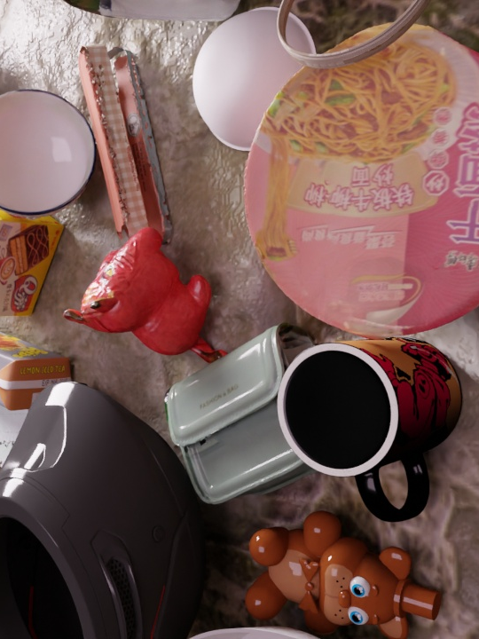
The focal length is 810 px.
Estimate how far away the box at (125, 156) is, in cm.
71.7
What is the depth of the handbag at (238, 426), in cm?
61.3
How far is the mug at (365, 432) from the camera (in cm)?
52.7
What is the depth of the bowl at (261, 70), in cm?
62.6
